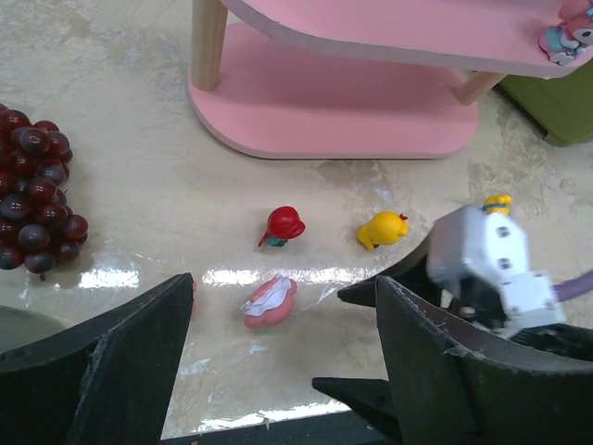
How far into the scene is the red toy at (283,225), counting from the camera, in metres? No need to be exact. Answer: roughly 0.35 m
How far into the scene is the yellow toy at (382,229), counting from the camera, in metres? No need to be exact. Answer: roughly 0.38 m
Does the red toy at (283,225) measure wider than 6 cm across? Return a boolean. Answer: false
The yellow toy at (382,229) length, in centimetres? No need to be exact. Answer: roughly 6 cm
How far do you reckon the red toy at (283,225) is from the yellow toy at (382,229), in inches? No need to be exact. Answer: roughly 4 in
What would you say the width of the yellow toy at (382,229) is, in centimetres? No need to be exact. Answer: roughly 3 cm
